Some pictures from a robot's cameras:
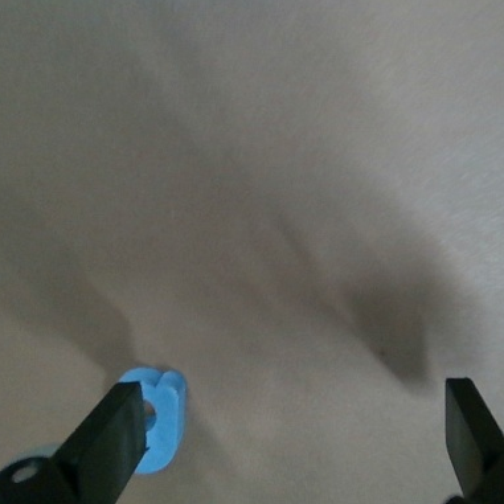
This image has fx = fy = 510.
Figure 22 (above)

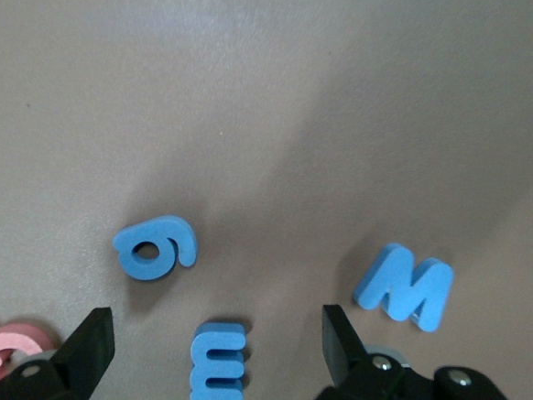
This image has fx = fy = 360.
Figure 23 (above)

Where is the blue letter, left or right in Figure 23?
right
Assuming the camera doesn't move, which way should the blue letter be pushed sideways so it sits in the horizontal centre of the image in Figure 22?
right
